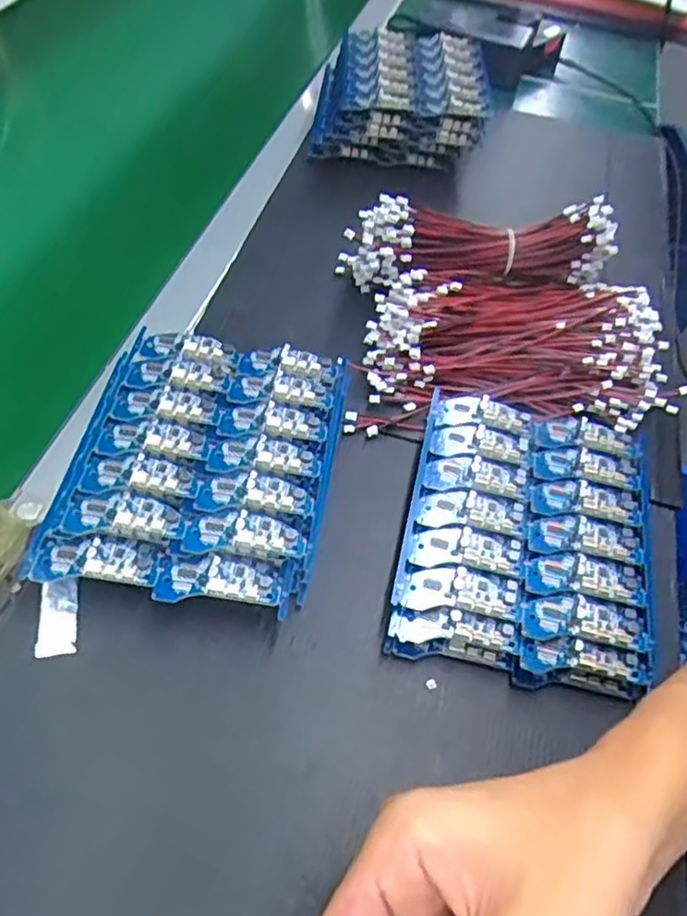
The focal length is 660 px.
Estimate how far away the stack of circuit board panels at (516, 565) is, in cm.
39.7
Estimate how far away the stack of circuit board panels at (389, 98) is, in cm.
63.6
